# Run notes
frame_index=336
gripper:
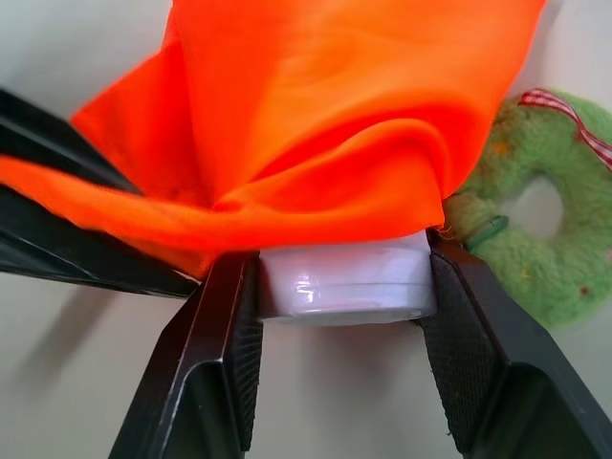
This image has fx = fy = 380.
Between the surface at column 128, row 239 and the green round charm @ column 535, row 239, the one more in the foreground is the surface at column 128, row 239.
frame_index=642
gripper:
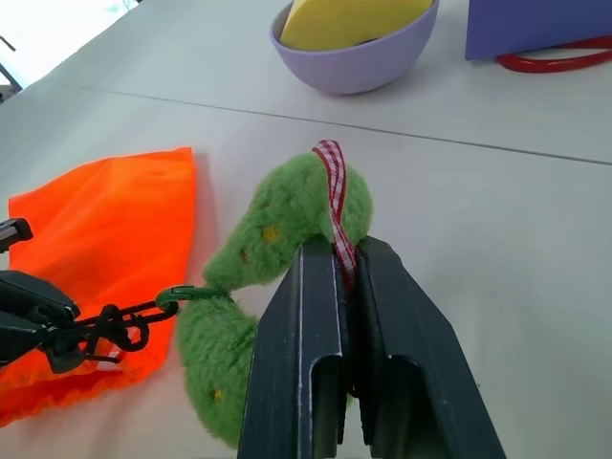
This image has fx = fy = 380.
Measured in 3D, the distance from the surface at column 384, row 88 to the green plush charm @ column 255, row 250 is 25.6 centimeters.
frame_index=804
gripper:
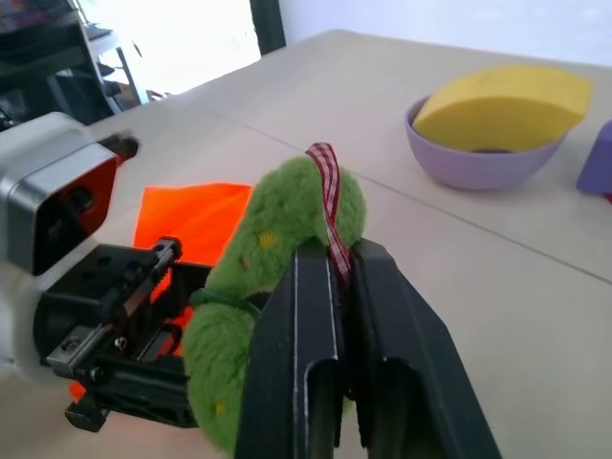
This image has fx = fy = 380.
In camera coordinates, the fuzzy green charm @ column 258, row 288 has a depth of 10.9 centimeters.
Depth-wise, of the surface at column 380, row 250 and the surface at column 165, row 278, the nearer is the surface at column 380, row 250.
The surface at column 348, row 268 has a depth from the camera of 8.5 centimeters.
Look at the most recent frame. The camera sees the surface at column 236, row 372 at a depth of 9.5 centimeters.
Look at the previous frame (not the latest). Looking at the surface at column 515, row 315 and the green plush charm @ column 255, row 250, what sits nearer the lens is the green plush charm @ column 255, row 250.
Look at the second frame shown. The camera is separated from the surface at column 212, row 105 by 38.8 centimeters.
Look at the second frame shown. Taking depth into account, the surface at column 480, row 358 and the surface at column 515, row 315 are 2.7 centimeters apart.
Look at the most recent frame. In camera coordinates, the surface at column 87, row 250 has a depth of 15.9 centimeters.
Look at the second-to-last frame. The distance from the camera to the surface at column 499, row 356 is 16.7 centimeters.
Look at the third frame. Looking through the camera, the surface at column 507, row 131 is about 31.1 centimeters away.
